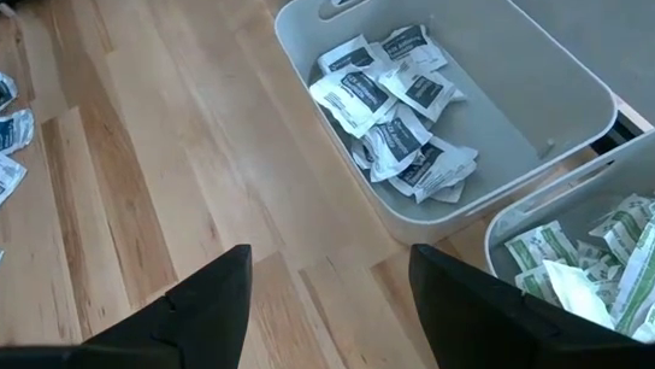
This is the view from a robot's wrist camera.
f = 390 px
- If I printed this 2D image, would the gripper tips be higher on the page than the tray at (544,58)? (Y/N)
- N.
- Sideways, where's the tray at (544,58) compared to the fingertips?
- 14.0 centimetres right, roughly.
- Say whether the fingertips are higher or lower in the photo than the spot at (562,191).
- In the photo, the fingertips appear lower than the spot at (562,191).
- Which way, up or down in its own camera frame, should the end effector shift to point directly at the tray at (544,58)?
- In the picture, up.
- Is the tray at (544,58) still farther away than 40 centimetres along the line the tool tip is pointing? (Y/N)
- N
